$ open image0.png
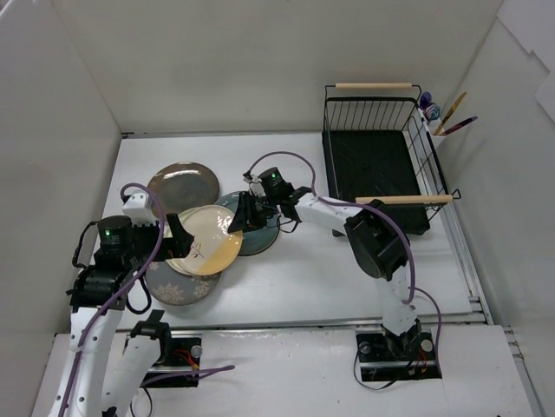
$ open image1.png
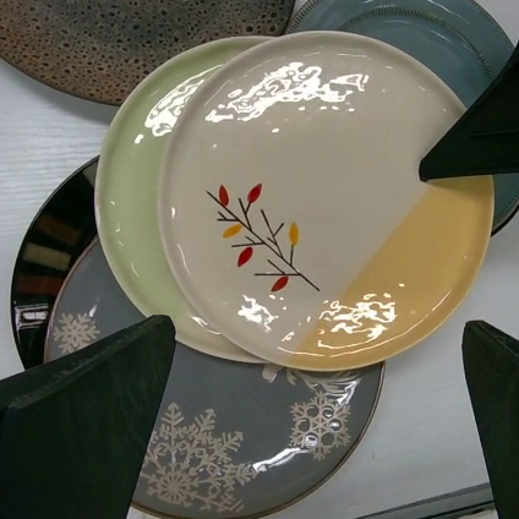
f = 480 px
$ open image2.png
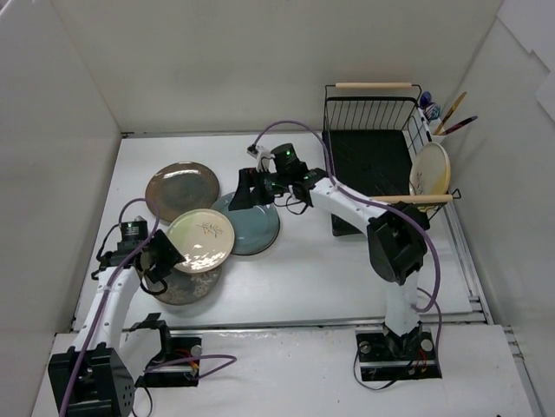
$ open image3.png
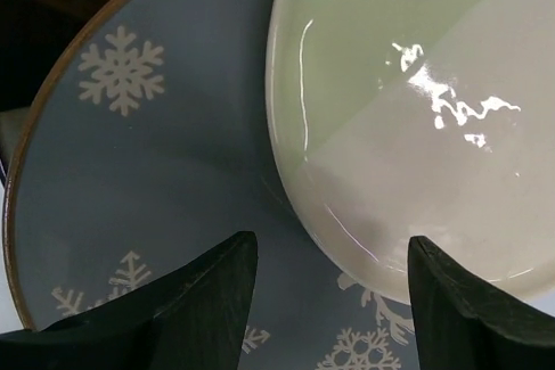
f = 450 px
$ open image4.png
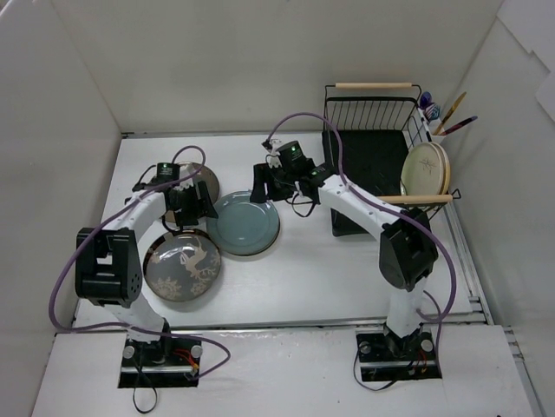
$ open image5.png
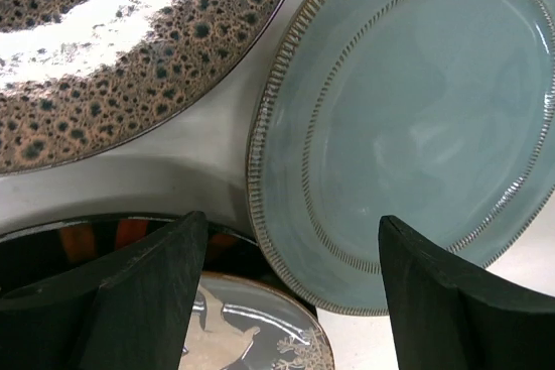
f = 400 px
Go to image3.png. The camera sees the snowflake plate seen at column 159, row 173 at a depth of 0.147 metres.
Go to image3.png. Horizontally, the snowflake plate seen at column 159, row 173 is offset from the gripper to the left.
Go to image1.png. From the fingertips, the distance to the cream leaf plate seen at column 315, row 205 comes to 0.169 metres.
